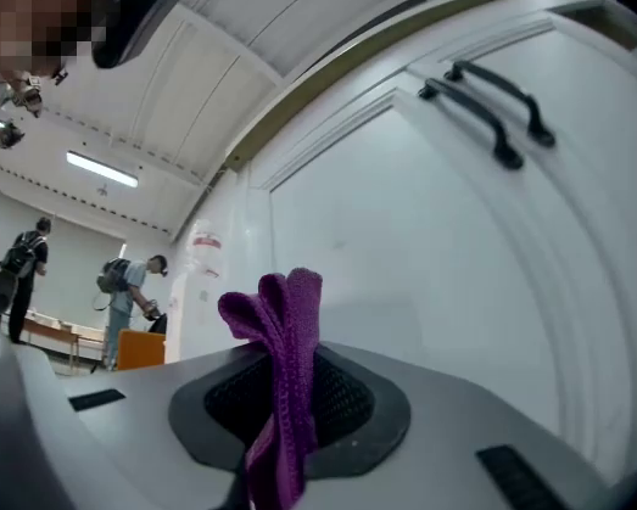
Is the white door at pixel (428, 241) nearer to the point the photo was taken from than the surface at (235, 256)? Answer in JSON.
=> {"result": true}
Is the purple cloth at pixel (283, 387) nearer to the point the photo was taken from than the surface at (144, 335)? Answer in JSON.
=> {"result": true}
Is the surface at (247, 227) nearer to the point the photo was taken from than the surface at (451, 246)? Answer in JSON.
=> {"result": false}
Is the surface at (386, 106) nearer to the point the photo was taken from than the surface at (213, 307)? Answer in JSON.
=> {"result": true}
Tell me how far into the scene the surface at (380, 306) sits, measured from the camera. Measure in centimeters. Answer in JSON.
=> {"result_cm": 12.1}
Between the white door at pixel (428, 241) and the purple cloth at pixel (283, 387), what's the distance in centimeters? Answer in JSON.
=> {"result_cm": 12.0}
